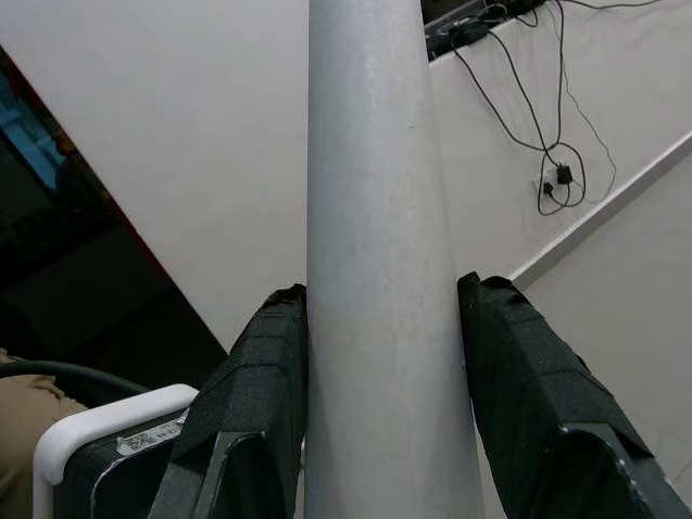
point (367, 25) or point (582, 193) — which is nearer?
point (367, 25)

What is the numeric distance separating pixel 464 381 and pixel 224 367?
0.151 feet

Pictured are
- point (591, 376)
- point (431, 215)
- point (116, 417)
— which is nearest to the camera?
point (591, 376)

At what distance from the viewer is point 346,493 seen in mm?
80

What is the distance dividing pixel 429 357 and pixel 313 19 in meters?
0.081

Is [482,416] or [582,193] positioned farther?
[582,193]

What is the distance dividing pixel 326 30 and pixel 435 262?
0.058 m

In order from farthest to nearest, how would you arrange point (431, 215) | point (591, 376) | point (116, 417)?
point (116, 417) → point (431, 215) → point (591, 376)

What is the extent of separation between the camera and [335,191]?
0.091 m

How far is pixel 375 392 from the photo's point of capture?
0.269ft

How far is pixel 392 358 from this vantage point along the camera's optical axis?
0.273ft

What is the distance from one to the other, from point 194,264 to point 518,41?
899 mm

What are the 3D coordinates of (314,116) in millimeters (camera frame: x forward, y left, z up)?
(97, 7, 31)

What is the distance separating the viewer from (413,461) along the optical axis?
0.079 metres

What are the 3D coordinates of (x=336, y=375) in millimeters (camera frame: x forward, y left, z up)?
(85, 2, -22)

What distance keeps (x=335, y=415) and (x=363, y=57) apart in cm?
7.4

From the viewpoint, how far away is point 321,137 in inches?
3.71

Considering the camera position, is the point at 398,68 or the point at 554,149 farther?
the point at 554,149

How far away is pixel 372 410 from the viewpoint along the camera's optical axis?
82mm

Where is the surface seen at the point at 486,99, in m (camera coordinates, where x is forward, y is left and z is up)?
(1.035, -0.332, 0.379)

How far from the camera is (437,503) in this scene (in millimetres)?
78

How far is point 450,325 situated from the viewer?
88 millimetres

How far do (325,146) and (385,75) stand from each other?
0.065ft
